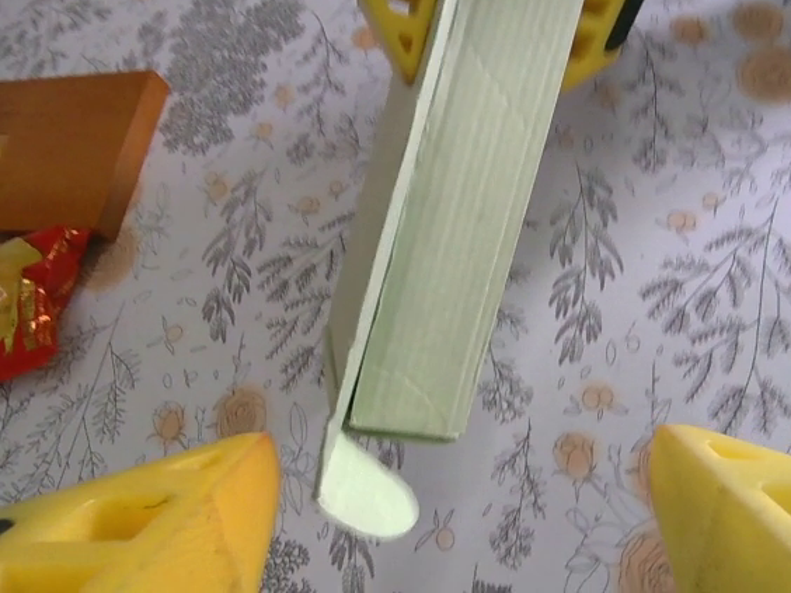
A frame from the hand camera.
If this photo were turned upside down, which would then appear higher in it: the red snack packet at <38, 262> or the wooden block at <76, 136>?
The red snack packet.
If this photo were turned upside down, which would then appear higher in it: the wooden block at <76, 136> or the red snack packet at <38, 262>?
The red snack packet.
